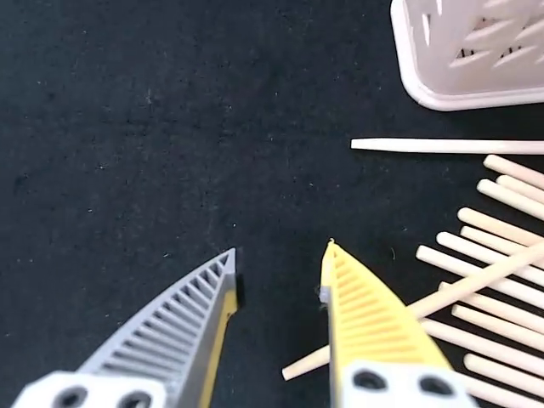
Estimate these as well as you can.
Input: Tell me how far into the scene the spot at pixel x=31, y=326 sits, measured from the camera. (in m) Leave out the unit.
Output: 0.159
Input: The spot at pixel x=60, y=68 is how far from the camera? (in m) Leave out the unit.
Output: 0.197
Input: Between the spot at pixel x=534, y=289 and the spot at pixel x=322, y=96, which is at greater depth?
Output: spot at pixel x=322, y=96
Input: Check if the spot at pixel x=467, y=85 is closer to camera than the spot at pixel x=68, y=31. Yes or no?
Output: Yes.
Input: The spot at pixel x=267, y=262 is how far from the camera? (in m) Leave out the unit.
Output: 0.155
Input: Next, the distance between the spot at pixel x=322, y=96 and the spot at pixel x=68, y=31. (in m) Leave out the unit.
Output: 0.139
